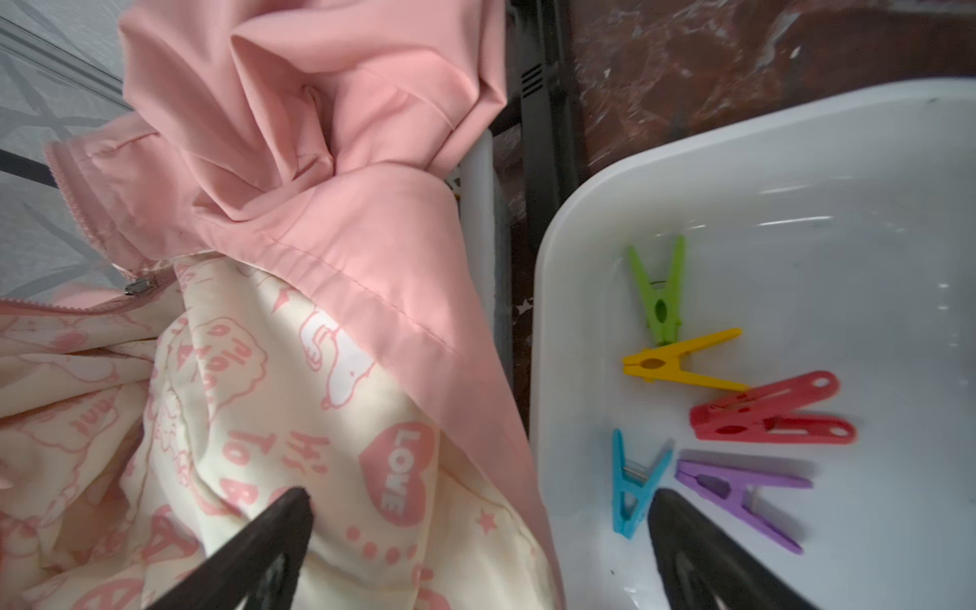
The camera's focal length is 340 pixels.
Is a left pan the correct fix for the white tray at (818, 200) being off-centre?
no
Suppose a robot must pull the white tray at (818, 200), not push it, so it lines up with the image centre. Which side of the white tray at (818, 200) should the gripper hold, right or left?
left
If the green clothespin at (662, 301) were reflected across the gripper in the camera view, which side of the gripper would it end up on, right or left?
left
